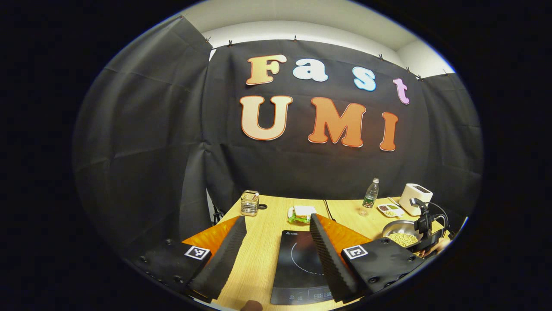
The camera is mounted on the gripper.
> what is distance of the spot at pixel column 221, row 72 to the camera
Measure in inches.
roughly 25.0 inches
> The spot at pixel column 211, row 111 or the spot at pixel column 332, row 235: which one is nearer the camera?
the spot at pixel column 332, row 235
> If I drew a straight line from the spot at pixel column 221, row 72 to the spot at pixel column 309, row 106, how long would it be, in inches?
roughly 22.8 inches
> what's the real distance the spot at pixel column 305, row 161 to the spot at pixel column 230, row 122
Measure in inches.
roughly 19.1 inches
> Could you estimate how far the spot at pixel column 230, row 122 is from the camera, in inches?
roughly 28.5 inches
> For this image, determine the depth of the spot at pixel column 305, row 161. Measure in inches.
roughly 28.8 inches
